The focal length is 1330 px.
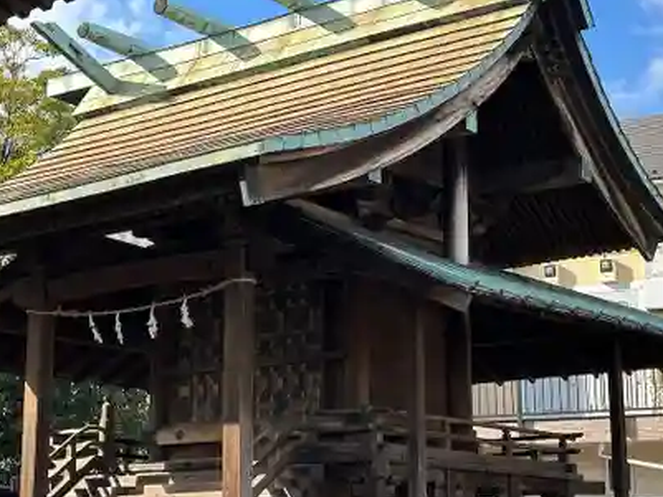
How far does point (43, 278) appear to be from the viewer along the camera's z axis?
13224mm

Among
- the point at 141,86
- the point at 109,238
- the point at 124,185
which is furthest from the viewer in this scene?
the point at 141,86

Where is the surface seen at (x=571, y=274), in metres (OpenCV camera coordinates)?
(4.50, 0.50, 25.36)

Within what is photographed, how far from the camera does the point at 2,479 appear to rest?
2267 cm

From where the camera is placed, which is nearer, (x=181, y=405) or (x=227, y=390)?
(x=227, y=390)

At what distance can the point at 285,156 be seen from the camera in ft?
33.6

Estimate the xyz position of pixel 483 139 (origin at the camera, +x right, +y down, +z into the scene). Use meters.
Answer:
(1.65, -1.19, 14.58)

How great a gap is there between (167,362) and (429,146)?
351 cm

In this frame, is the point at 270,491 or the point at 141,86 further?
the point at 141,86

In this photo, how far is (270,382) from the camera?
43.6 ft

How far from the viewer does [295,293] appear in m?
13.3

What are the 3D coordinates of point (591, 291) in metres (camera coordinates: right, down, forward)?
(4.78, 0.79, 24.89)

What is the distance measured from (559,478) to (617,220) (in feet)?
9.74

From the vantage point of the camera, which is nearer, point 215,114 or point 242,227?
point 242,227

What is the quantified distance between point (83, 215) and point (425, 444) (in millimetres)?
3697

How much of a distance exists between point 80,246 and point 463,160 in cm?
393

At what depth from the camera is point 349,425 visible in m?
12.0

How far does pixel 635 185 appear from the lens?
48.4 ft

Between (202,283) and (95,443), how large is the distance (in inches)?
106

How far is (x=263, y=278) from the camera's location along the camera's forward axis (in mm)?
12152

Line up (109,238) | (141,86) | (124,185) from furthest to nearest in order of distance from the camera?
(141,86), (109,238), (124,185)

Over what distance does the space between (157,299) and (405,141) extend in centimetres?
325

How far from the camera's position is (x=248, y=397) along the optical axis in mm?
11181
